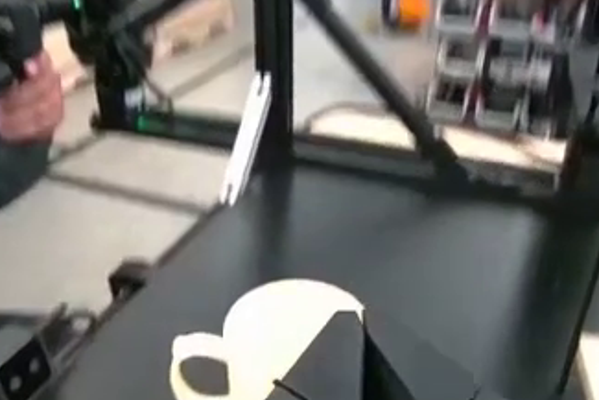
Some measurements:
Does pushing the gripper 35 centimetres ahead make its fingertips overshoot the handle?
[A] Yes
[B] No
A
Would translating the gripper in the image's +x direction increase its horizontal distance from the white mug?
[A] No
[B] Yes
B
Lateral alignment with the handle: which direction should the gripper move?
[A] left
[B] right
A
